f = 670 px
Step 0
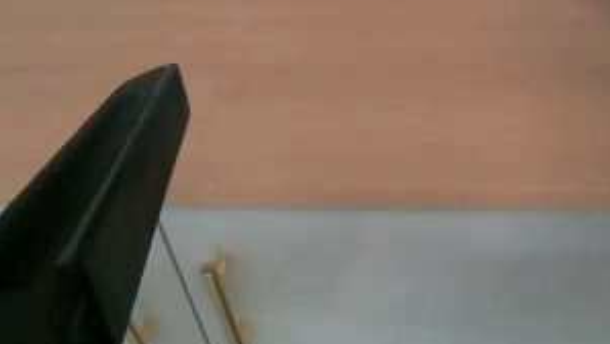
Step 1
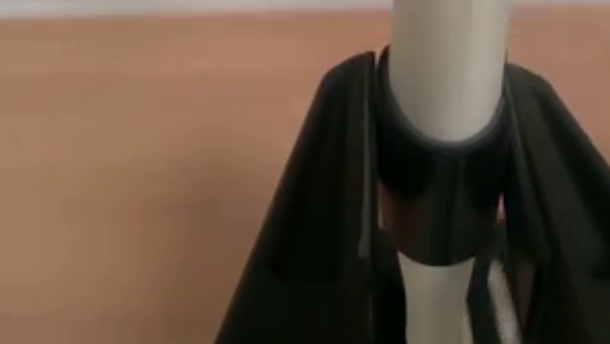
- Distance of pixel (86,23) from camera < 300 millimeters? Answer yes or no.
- No
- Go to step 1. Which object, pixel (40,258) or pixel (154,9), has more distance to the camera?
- Comparing pixel (154,9) and pixel (40,258), the more distant object is pixel (154,9).
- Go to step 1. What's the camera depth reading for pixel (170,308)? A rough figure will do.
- As far as I can tell, pixel (170,308) is 437 millimeters from the camera.
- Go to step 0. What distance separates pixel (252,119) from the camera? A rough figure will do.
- The photo places pixel (252,119) at a depth of 467 millimeters.
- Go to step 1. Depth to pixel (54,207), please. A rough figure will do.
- Relative to the camera, pixel (54,207) sits at a depth of 494 millimeters.
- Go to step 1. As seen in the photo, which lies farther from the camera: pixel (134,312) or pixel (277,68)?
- Comparing pixel (277,68) and pixel (134,312), the more distant object is pixel (277,68).
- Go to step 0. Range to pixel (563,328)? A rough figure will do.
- The estimated depth of pixel (563,328) from the camera is 547 millimeters.
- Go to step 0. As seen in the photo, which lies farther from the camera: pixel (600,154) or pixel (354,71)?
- Between pixel (354,71) and pixel (600,154), the one that lies farther from the camera is pixel (354,71).
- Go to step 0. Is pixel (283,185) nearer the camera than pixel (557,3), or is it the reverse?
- Between pixel (283,185) and pixel (557,3), the lens is nearest to pixel (283,185).
